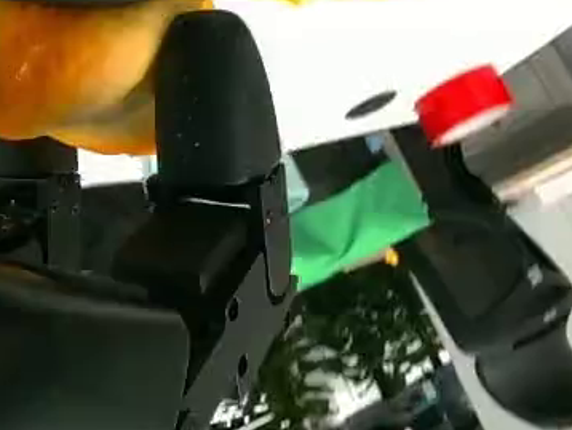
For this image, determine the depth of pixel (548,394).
About 1355 mm.
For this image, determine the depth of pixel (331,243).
About 1053 mm.
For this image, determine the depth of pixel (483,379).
About 1411 mm.
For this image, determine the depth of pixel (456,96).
About 665 mm.
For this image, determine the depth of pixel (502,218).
About 1431 mm.
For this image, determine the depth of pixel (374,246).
About 1112 mm.
